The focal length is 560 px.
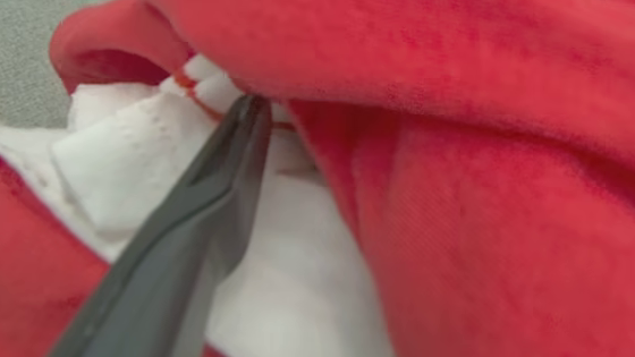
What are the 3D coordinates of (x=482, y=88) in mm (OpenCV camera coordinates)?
(21, -11, 68)

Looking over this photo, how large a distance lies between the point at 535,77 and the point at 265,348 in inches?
2.24

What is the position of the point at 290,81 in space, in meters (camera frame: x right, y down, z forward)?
(-0.004, -0.013, 0.076)

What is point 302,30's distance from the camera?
76 mm

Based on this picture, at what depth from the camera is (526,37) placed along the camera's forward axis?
6.8 centimetres

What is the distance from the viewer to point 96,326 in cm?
6.9

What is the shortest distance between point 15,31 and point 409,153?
239 millimetres

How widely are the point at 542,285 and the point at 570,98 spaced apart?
2.3cm

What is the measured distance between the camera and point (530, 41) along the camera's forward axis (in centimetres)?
6.8

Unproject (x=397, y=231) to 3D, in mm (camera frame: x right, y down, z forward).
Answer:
(11, 7, 75)

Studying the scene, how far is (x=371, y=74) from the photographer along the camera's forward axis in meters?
0.072

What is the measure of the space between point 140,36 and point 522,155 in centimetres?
8.7

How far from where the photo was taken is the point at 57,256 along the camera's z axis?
11.1 centimetres

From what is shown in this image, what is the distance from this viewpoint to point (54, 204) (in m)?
0.113

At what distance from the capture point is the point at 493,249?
6.5 centimetres

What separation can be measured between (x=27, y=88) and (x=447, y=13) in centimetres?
19.9

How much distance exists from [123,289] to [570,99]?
0.059m

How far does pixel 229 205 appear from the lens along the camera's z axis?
0.084m
